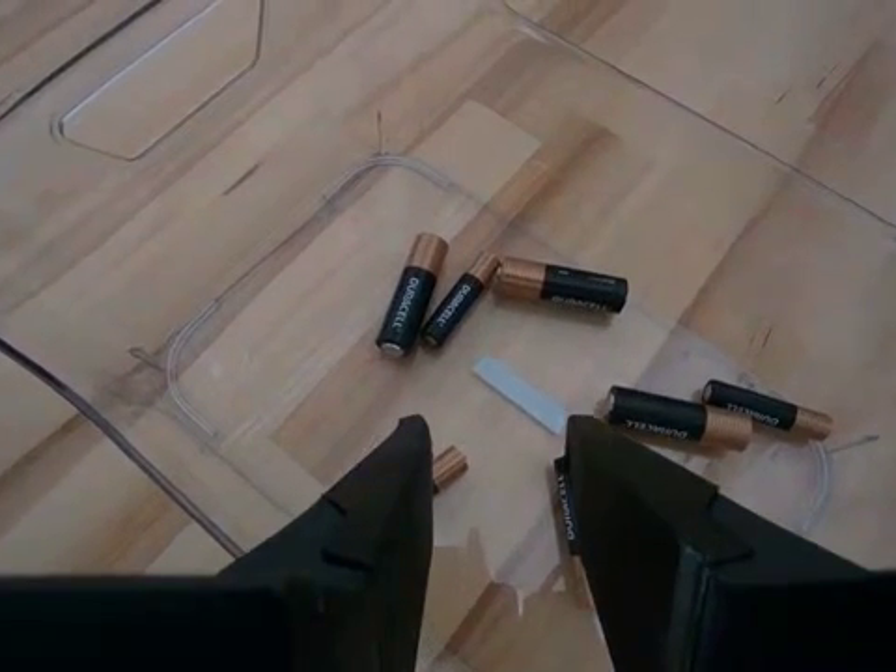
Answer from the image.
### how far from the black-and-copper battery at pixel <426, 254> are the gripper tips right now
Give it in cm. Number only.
13.6

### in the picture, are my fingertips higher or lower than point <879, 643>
higher

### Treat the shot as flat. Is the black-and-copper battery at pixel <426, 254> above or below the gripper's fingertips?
above

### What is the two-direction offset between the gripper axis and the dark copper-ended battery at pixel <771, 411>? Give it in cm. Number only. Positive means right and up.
[11.2, -4.2]

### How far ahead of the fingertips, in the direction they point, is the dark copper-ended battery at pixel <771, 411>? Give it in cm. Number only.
9.9

